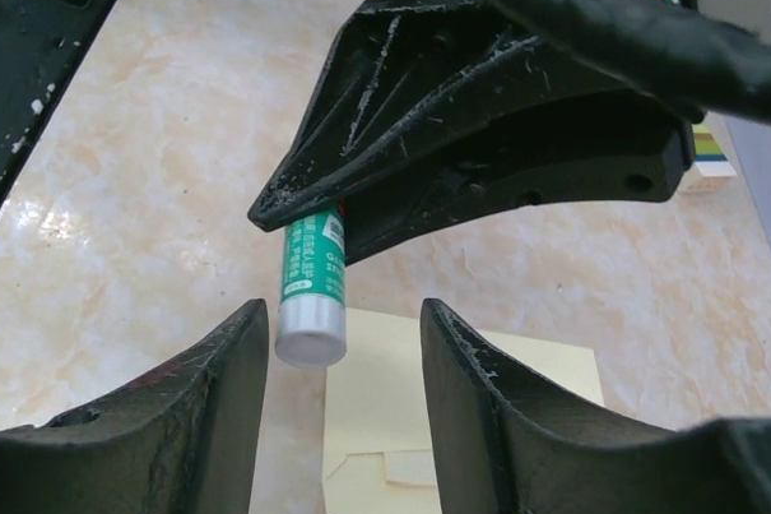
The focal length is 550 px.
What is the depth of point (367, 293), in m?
0.381
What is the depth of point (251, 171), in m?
0.392
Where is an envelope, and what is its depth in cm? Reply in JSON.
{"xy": [380, 485], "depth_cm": 32.0}
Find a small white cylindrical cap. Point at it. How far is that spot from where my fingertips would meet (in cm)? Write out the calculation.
Where the fingertips would meet: pixel (345, 316), depth ≈ 14.9 cm
Small white cylindrical cap: pixel (309, 345), depth ≈ 14.9 cm
Ahead = object depth - fingertip depth = 14.9 - 14.9 = 0.0 cm
Right of the fingertips ≈ -1.0 cm
Down from the fingertips ≈ 0.8 cm
Total distance = √(ahead² + right² + down²) = √(0.0² + (-1.0)² + 0.8²) = 1.3 cm
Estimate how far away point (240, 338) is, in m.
0.113
